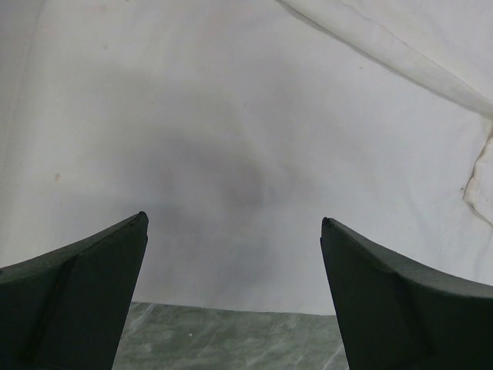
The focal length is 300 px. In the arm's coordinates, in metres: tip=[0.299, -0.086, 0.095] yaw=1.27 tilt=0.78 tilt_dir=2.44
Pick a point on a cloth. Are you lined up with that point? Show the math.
Cloth: pixel (219, 117)
Going straight down, the gripper lands at: (198, 192)
Offset right in the image ≈ 0.016 m
Offset up in the image ≈ 0.054 m
Image right, in the arm's axes = (cos(yaw), sin(yaw)) = (cos(1.27), sin(1.27)) = (0.296, 0.955)
Image up, in the arm's axes = (-sin(yaw), cos(yaw)) = (-0.955, 0.296)
Move = offset right × image right + offset up × image up = 0.016 × (0.296, 0.955) + 0.054 × (-0.955, 0.296) = (-0.047, 0.031) m
New position = tip + move = (0.299, -0.086) + (-0.047, 0.031) = (0.252, -0.055) m
Length of the move = √((-0.047)² + 0.031²) = 0.056 m
Lined up (within 0.02 m)? 0.056 ≥ 0.02, so no
